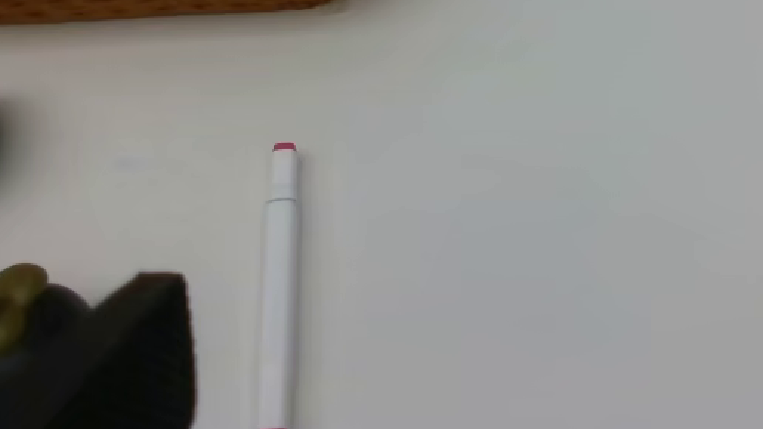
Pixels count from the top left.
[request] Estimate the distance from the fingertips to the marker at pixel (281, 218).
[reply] From the fingertips, the distance to the marker at pixel (281, 218) comes to 13.0 in.
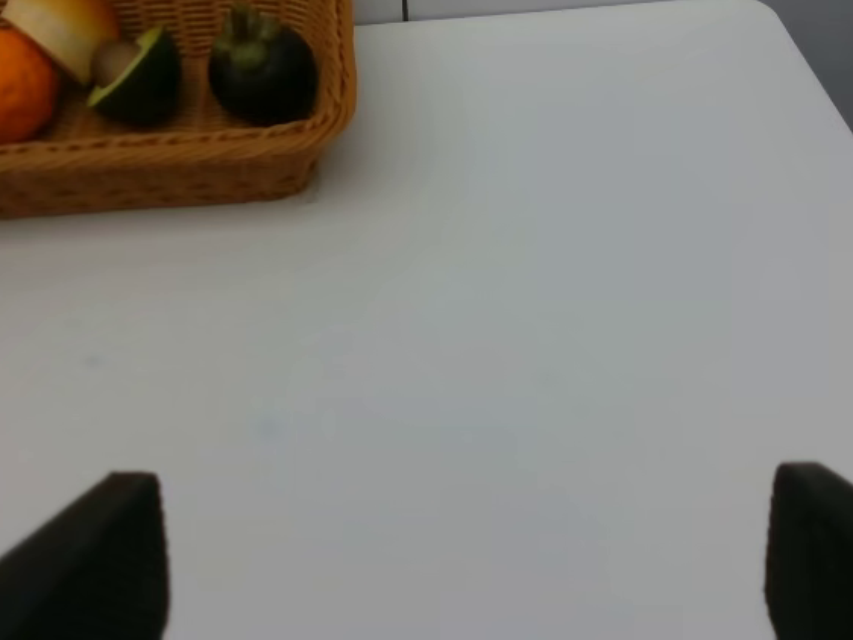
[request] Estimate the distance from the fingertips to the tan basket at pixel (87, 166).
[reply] From the fingertips, the distance to the tan basket at pixel (87, 166) comes to 16.2 in.
